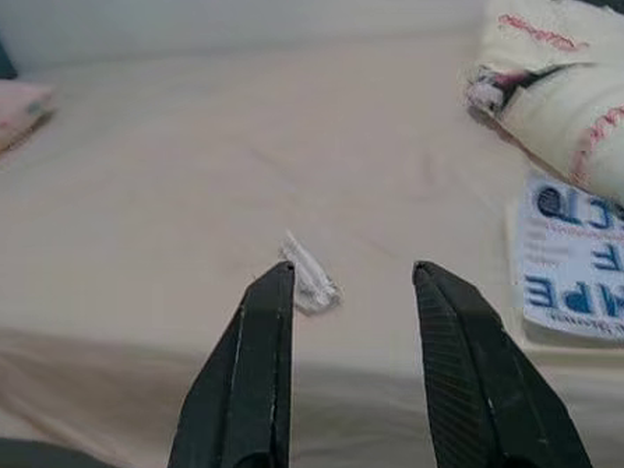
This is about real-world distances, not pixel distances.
dist pixel <543, 264> to pixel <524, 62> ... 41.9 cm.
depth order pixel <344, 436> vs pixel <620, 383> - farther ... Pixel <344, 436>.
measured depth of pixel <538, 222> ... 58.9 cm.
